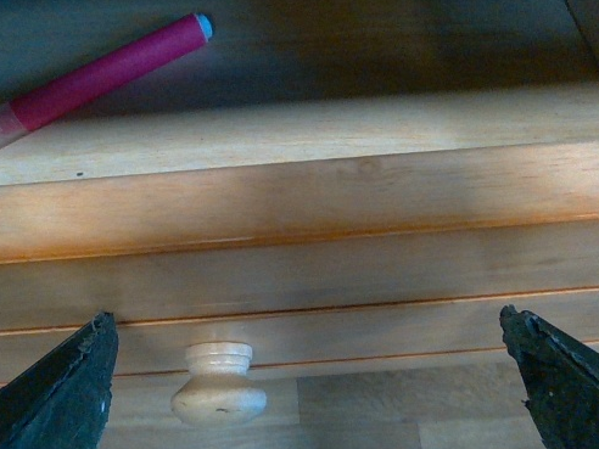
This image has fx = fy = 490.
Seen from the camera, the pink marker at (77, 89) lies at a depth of 8 inches.
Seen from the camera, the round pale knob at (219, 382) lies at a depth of 5 inches.
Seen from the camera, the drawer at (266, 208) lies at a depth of 3 inches.
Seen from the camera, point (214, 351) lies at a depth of 5 inches.
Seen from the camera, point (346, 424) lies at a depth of 17 inches.
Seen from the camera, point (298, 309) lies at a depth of 4 inches.
